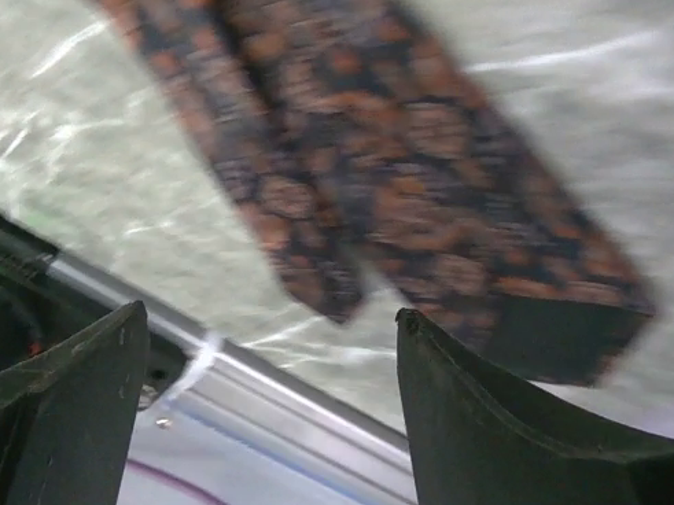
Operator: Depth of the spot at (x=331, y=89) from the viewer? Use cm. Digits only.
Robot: 17.4
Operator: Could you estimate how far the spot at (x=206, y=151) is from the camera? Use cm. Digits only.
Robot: 19.4
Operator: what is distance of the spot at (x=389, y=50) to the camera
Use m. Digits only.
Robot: 0.165
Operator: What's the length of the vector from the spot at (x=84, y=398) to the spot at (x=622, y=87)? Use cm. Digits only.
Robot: 15.3
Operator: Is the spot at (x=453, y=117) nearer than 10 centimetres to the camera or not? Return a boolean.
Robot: False
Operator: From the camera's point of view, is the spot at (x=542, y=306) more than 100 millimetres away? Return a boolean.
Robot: True
